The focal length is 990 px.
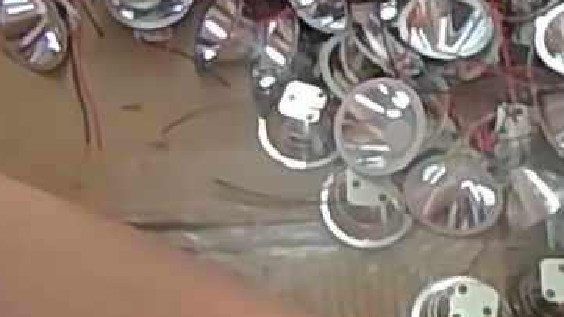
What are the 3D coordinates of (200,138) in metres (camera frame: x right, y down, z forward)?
(-0.039, -0.010, 0.476)

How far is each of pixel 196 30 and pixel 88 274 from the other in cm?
15.7

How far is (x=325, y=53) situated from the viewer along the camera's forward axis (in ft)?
1.54

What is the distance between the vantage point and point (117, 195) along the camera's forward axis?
17.89 inches

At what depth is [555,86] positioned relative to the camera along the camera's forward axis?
443 millimetres

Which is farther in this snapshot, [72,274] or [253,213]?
[253,213]

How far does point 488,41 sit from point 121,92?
0.18m

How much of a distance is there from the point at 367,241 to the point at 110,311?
13.3cm

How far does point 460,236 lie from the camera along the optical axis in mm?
452

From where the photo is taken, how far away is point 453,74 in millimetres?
467

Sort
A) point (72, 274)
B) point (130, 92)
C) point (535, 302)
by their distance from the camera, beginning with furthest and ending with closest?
point (130, 92), point (535, 302), point (72, 274)

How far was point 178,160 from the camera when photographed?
0.47 meters

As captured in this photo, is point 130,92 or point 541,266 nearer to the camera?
point 541,266

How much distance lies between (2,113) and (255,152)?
4.75 inches

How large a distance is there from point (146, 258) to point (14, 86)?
0.456 ft

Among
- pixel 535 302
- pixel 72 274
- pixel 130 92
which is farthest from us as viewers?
pixel 130 92

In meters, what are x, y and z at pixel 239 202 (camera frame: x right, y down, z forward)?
(-0.020, 0.020, 0.462)

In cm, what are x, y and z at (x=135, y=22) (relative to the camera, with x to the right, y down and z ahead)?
(-7.2, -6.6, 48.3)

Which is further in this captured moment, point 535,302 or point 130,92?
point 130,92

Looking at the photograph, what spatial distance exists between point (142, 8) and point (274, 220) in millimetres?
122

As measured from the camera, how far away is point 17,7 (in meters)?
0.46

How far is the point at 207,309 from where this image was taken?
385 mm

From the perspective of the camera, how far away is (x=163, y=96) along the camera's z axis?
483 mm
